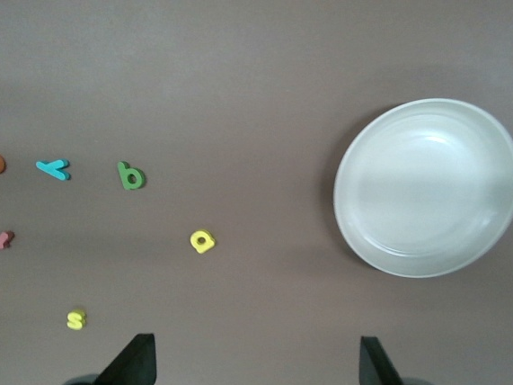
Getting the TCP in line with the plate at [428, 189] takes 17.7 cm right and 6.4 cm up.
Along where the gripper points, the separation between its tips and the plate is 23.6 cm.
